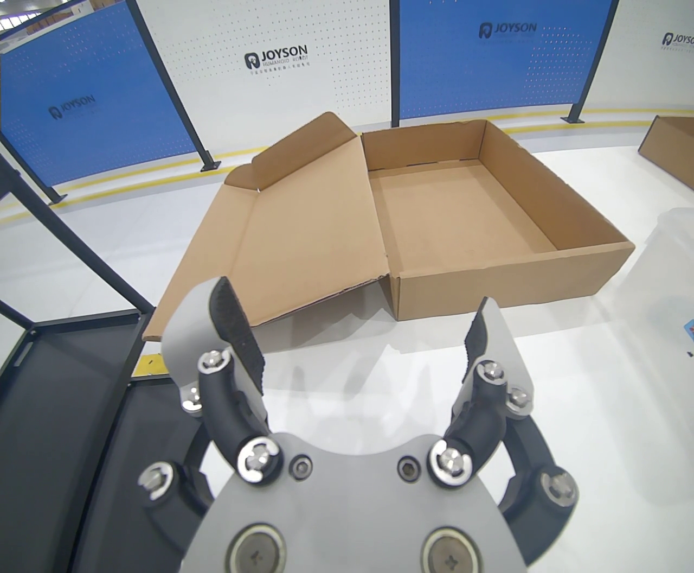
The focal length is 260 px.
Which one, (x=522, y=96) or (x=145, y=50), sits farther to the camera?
(x=522, y=96)

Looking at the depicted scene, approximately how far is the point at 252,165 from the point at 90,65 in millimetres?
1716

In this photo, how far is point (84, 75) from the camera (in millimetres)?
1232

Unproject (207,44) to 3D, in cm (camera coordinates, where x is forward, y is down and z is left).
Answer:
(127.8, -128.1, 68.1)

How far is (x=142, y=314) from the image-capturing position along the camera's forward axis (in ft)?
1.54

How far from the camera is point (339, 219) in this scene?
282 mm

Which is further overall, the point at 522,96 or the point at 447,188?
the point at 522,96

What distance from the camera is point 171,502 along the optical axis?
0.201 ft

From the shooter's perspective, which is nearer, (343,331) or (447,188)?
(343,331)

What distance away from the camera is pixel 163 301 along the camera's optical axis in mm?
274

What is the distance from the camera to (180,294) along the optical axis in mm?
282

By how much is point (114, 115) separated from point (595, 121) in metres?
3.21

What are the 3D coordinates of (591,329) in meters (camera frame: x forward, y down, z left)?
(0.228, 0.040, -0.238)

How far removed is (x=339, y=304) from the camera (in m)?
0.28

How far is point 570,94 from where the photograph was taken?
5.178 ft

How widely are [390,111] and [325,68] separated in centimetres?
48.6

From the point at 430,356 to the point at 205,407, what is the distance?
0.664ft

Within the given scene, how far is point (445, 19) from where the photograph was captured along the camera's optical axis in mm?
1311

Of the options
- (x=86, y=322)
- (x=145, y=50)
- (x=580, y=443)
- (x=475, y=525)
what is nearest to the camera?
(x=475, y=525)

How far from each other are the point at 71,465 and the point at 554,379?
2.067 ft

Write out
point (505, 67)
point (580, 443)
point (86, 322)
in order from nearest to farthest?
point (580, 443), point (86, 322), point (505, 67)

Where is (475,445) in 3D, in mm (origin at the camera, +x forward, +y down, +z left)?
(63, 40, -35)

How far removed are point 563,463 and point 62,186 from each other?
2.75 m
